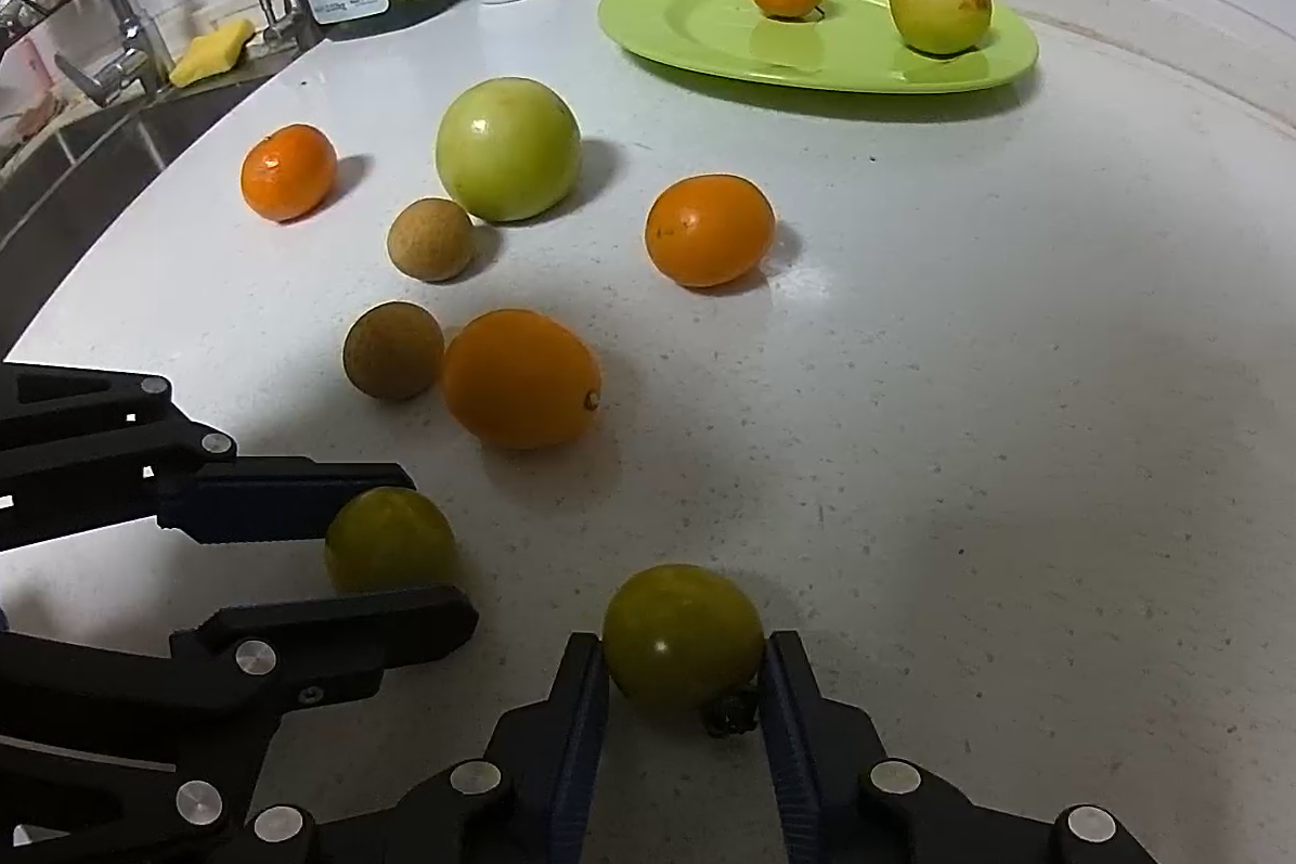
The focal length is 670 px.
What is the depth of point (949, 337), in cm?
17.0
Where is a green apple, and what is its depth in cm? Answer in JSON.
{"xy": [507, 153], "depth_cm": 18.2}
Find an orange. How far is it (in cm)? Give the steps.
Location: (519, 378)
Edges: (521, 309), (521, 449)
Apparent size = 449 − 309 = 140 px
Physical size ≈ 3.1 cm
Distance = focal length × physical size ÷ apparent size = 670 × 3.1 ÷ 140 = 14.8 cm
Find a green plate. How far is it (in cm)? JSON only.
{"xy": [687, 12], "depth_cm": 29.3}
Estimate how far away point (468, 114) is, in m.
0.180
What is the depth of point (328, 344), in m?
0.187
